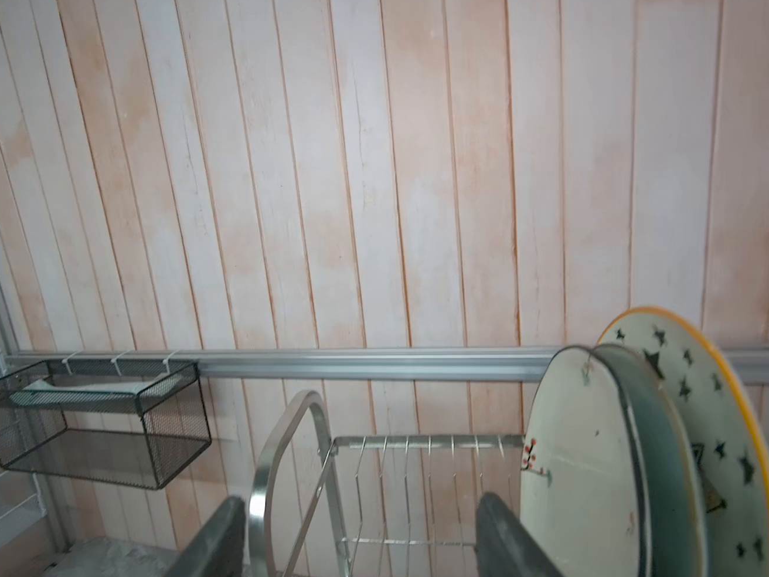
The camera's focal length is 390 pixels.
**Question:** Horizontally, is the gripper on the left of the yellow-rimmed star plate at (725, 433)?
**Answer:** Yes

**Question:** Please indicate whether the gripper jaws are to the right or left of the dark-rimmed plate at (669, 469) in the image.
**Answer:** left

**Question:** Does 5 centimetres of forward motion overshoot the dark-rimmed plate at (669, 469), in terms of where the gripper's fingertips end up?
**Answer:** No

